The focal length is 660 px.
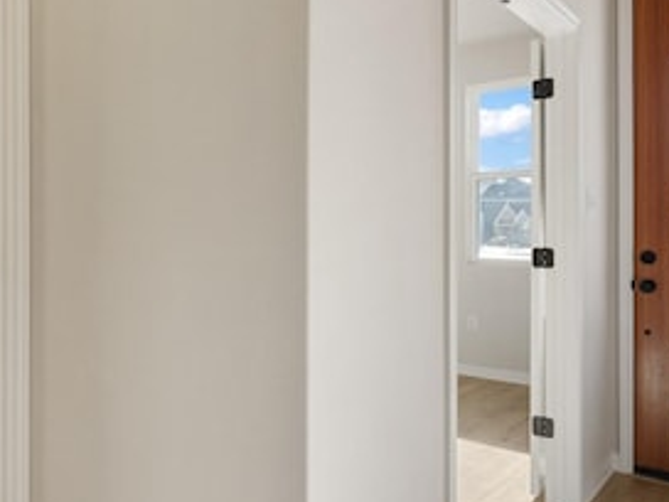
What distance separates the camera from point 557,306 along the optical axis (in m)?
2.99

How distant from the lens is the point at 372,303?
1570 mm

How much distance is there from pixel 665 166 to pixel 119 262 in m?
2.68

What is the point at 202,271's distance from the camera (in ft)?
4.99

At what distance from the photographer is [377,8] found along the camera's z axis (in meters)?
1.57

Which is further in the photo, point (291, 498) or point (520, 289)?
point (520, 289)

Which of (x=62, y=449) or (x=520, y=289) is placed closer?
(x=62, y=449)

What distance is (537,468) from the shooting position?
3.16 m

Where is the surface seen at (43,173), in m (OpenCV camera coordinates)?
(-0.89, -0.23, 1.90)

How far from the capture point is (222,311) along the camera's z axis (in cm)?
149

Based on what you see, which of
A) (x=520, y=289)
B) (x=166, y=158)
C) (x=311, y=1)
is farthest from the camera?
(x=520, y=289)

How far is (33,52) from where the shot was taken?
1.91m

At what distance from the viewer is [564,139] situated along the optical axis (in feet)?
9.81

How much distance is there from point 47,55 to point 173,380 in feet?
3.48

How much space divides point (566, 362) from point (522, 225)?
104 inches

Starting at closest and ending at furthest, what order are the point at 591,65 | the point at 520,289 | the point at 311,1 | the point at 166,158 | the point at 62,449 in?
1. the point at 311,1
2. the point at 166,158
3. the point at 62,449
4. the point at 591,65
5. the point at 520,289

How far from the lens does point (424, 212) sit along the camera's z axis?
5.90 feet

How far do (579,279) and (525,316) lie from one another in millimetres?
2402

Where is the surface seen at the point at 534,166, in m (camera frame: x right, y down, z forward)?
(0.89, -0.39, 3.09)

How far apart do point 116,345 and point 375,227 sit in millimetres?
755

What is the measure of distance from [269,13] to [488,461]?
114 inches

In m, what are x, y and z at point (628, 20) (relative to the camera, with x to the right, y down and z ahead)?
(1.43, -1.14, 3.38)
